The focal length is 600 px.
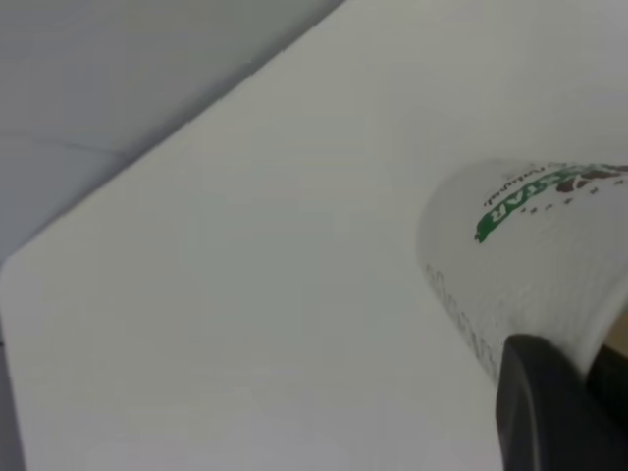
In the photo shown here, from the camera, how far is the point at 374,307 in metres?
0.340

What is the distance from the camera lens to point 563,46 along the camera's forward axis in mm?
291

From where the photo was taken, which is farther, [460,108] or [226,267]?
[226,267]

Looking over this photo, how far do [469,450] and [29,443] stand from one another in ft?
1.243

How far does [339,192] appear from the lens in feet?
1.168

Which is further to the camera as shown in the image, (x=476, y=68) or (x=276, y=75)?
(x=276, y=75)

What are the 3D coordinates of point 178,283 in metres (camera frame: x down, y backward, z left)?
(0.029, -0.423, 0.100)

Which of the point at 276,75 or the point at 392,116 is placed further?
the point at 276,75

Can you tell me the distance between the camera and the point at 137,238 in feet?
1.469

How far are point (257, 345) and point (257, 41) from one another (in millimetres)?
193

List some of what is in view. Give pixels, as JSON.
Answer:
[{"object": "cup", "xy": [530, 255]}]

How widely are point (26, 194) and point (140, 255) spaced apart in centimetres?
10.2

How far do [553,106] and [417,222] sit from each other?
8.8 cm

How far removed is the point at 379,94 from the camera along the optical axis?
34.4 centimetres

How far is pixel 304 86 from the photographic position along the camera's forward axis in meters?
0.372

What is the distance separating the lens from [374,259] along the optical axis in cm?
34.1

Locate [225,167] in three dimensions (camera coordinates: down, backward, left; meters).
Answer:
(-0.051, -0.405, 0.064)

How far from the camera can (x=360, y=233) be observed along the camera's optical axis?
34.7cm
